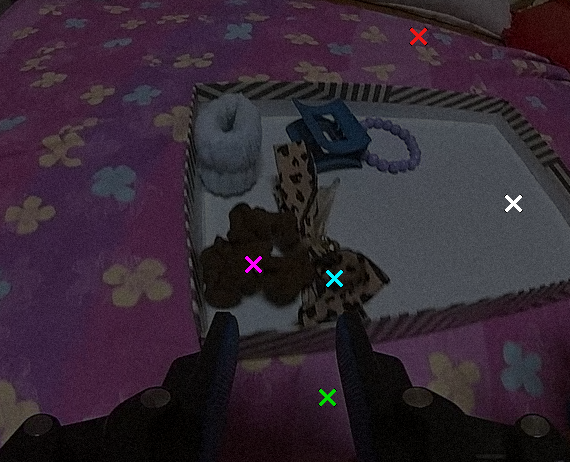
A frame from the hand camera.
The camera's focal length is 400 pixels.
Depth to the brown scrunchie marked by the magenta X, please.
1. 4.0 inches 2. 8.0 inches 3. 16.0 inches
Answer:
2
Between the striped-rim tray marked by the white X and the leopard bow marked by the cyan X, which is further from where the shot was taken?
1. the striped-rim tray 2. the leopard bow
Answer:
1
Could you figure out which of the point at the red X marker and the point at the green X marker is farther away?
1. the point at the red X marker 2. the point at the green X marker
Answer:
1
